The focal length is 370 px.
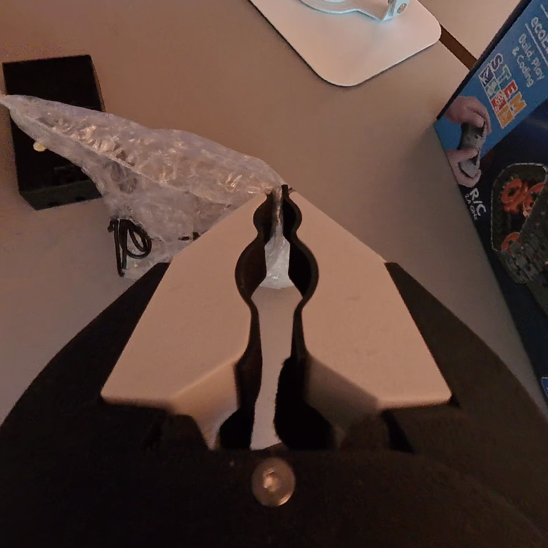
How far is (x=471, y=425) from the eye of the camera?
63 millimetres

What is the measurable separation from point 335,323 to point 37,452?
0.06m

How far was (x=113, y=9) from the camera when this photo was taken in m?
0.29

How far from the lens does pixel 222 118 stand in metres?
0.28

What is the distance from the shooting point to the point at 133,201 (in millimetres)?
152

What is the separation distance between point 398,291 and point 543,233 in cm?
20.6

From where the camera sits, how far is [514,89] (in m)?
0.23

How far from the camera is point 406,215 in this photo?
0.946ft

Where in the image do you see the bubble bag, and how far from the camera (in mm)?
(162,166), 139 mm

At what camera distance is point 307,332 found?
0.08 m

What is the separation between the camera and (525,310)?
0.862ft

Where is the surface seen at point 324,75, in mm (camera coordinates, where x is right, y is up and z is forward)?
(46, 181, 309)

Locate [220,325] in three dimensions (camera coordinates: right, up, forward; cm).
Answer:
(-1.1, -1.0, 8.0)

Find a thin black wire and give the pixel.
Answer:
(129, 243)
